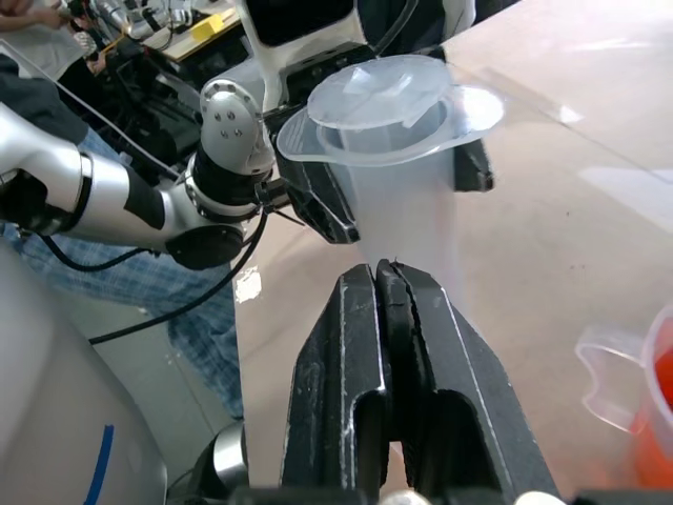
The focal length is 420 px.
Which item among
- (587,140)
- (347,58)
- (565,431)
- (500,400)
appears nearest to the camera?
(500,400)

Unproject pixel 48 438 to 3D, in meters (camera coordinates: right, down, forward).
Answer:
(-0.167, 0.109, 0.239)

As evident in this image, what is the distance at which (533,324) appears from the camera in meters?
0.279

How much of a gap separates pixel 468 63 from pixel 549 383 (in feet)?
1.552

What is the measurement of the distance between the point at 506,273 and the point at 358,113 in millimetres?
240

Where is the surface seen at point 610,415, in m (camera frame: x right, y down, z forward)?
(0.152, 0.089, 0.223)

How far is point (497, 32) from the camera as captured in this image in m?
0.594

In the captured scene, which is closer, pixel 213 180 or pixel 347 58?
pixel 347 58

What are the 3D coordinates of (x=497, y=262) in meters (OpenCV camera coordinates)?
(0.131, 0.008, 0.326)

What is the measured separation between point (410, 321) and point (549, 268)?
0.275m

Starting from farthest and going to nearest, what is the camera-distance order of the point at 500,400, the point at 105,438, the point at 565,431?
the point at 105,438
the point at 565,431
the point at 500,400

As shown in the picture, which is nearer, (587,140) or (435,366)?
(435,366)

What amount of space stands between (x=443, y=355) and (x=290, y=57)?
163 mm

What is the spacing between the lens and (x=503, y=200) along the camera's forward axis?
36.7 cm

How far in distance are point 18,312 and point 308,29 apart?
23.2 cm

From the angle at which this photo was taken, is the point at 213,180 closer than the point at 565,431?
No

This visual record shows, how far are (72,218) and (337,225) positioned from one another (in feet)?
0.829

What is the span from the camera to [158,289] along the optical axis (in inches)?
28.49

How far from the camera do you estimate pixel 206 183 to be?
32.6 centimetres

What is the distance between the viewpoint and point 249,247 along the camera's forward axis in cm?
41.8

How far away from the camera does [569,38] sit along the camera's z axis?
0.498m

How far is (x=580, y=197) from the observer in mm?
334

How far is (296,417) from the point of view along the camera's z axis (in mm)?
60
